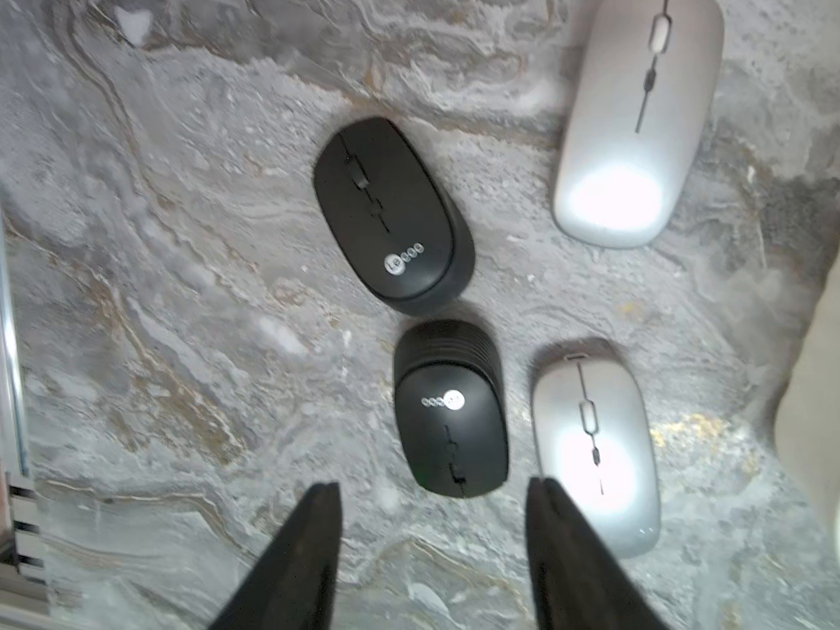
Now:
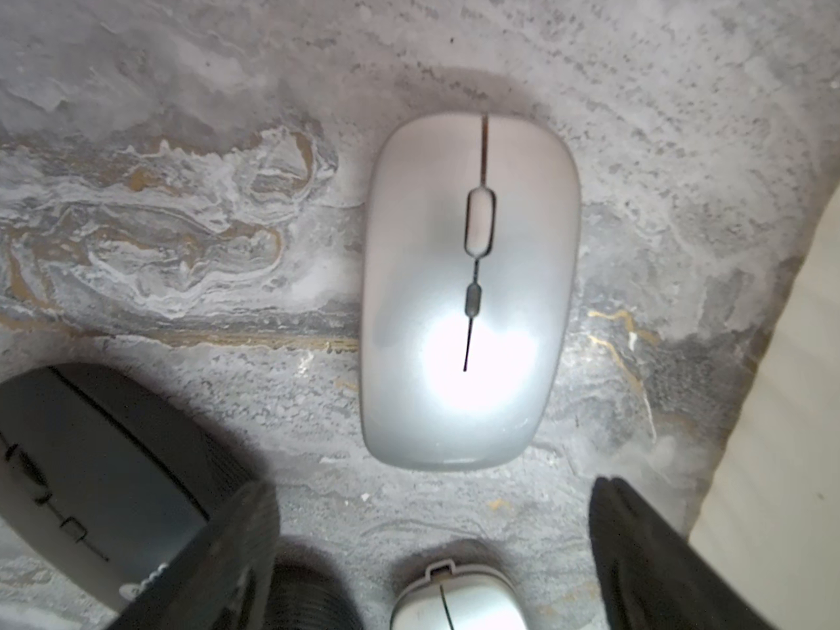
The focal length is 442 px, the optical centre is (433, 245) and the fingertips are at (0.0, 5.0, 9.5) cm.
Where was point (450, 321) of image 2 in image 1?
[629, 105]
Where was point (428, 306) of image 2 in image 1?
[616, 92]
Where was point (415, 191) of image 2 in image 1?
[618, 21]
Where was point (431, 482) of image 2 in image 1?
[581, 275]
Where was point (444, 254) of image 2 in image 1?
[633, 56]
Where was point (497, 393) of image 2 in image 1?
[652, 167]
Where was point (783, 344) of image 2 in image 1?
out of view
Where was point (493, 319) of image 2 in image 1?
[658, 106]
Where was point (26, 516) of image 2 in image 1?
[342, 205]
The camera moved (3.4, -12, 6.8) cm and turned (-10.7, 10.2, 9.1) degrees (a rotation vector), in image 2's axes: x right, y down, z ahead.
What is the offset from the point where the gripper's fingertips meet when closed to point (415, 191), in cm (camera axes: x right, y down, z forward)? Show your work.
In image 1: (618, 21)
Lens distortion: small, but non-square pixels can throw off triangulation
Depth by eye ≈ 11.2 cm
Right of the camera = (x - centre x) · depth / focal length = (415 - 433) · 11.2 / 442 = -0.5 cm
Down from the camera = (y - centre y) · depth / focal length = (191 - 245) · 11.2 / 442 = -1.4 cm
Offset = (right, down, depth) - fingertips = (-0.5, -1.4, 11.2) - (0.0, 5.0, 9.5) = (-0.5, -6.4, 1.7) cm
Between the fingers? no
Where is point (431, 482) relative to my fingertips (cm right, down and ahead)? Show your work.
In image 1: (581, 275)
Lens distortion: small
Without the rotation = (581, 275) rotated by (10.7, -10.2, -9.1) degrees = (495, 176)
Parallax in y = 176 - 482 = -306 px
Pixels from centre = 176 - 245 = -69 px
Depth = (focal length · move down - pixels from centre · move ahead) / parallax = (442 · (-12) - (-69) · 6.8) / (-306) = (-5304 - (-469.2)) / (-306) = -4834.8 / (-306) = 15.8 cm
Right of the camera ≈ 0.0 cm
Down from the camera ≈ 7.9 cm
Offset = (right, down, depth) - fingertips = (0.0, 7.9, 15.8) - (0.0, 5.0, 9.5) = (0.0, 2.9, 6.3) cm
Between the fingers? no
